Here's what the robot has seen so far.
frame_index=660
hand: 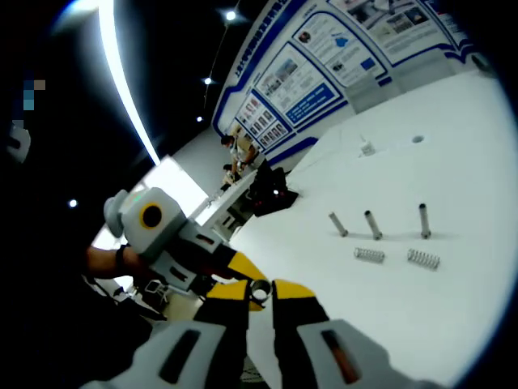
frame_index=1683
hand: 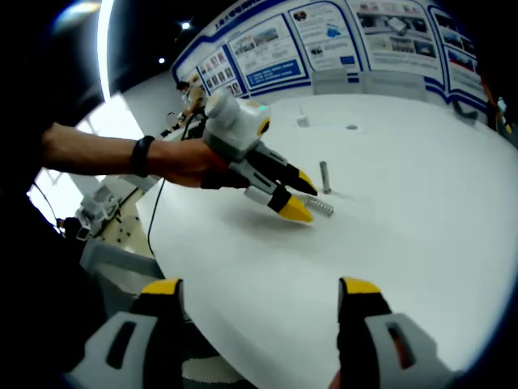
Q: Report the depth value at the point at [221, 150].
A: 0.6 ft
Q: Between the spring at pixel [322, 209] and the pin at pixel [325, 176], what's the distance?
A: 0.2 ft
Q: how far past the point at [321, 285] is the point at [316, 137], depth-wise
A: 0.9 ft
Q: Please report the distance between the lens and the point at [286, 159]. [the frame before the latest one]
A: 11.8 ft
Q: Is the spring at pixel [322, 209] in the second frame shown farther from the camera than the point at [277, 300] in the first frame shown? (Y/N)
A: Y
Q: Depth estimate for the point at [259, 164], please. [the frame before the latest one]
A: 8.9 ft
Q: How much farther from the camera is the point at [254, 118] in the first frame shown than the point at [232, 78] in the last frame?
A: 2.4 ft
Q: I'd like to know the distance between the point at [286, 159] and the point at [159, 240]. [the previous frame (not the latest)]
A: 11.9 ft
